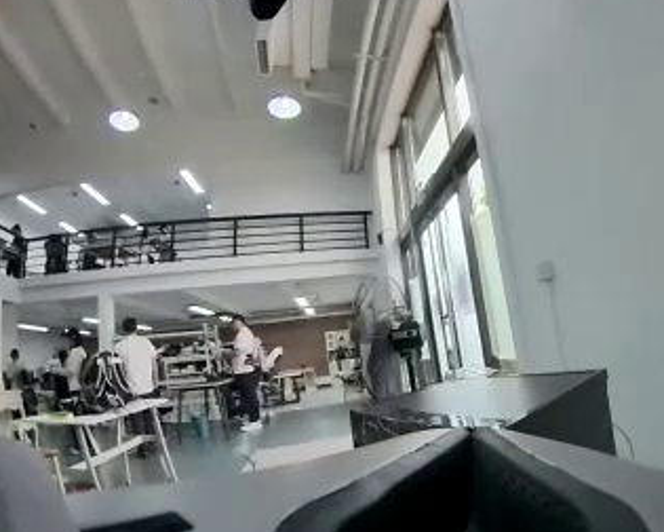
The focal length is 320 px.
how far between pixel <431, 421> and pixel <612, 294>
(Unit: m) Leave out the unit.
0.81
how far between pixel <502, 102> and pixel <334, 425>
(Unit: m) Leave out the unit.
4.11
how far between pixel <483, 231> and pixel <506, 277>
(Unit: m) Leave out the unit.
1.03
Camera-to-pixel <525, 79> range in m? Leave out the unit.
1.22
Looking at this photo, what's the depth of pixel <612, 294> in m? Leave out the unit.
0.80
From the camera, how far is pixel <483, 231> in m? Leave out the unit.
2.41
Would you say pixel <506, 277> sits under 0.9 m away from the camera? Answer yes or no.
no
Need the closer of pixel <502, 102> and pixel <334, 425> to the camera.
pixel <502, 102>
